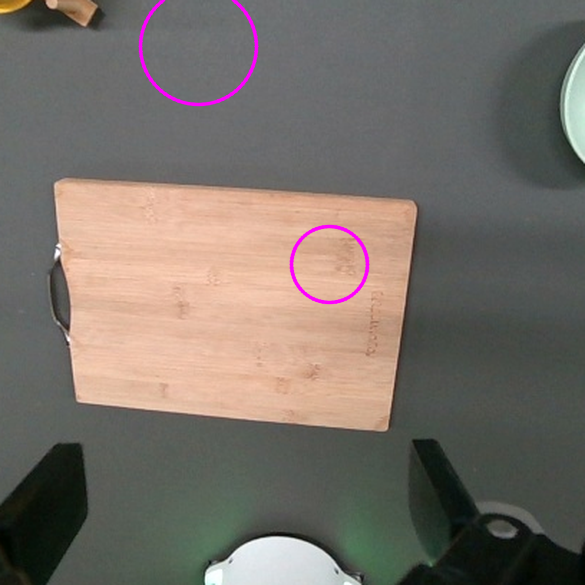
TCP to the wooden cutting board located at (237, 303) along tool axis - 37cm
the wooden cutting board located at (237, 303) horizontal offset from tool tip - 3cm to the left
